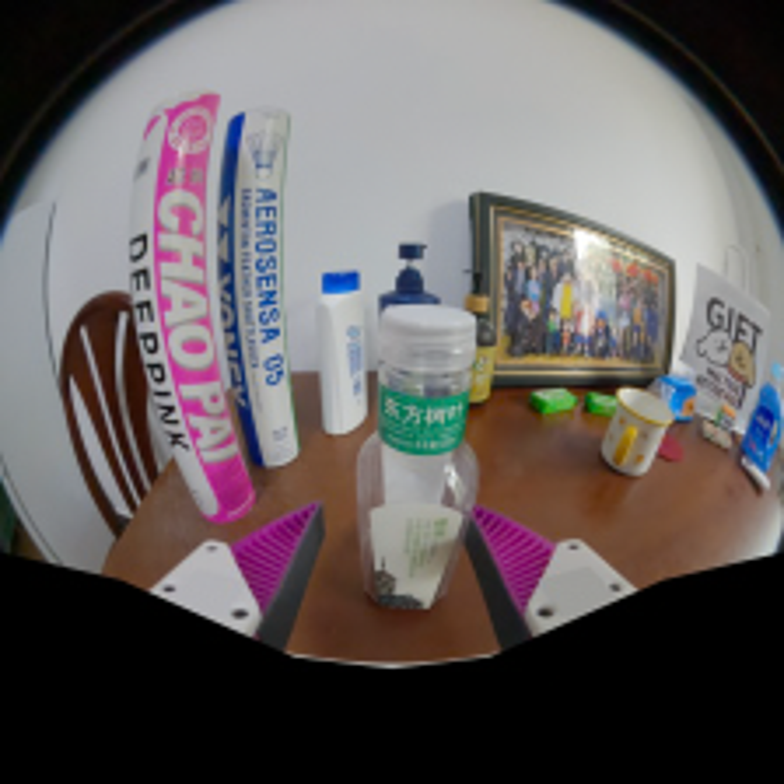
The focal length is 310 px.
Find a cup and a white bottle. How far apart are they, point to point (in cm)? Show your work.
Cup: at (635, 428), depth ≈ 26.7 cm
White bottle: at (344, 355), depth ≈ 35.0 cm
Offset across the image ≈ 34.6 cm
Depth offset = 35.0 - 26.7 = 8.3 cm
Distance = √(offset across the image² + depth offset²) = √(34.6² + 8.3²) = 35.6 cm
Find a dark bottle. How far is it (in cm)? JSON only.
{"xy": [411, 271], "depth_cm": 36.9}
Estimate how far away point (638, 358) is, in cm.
54.7
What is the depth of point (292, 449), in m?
0.331
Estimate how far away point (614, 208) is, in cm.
46.7
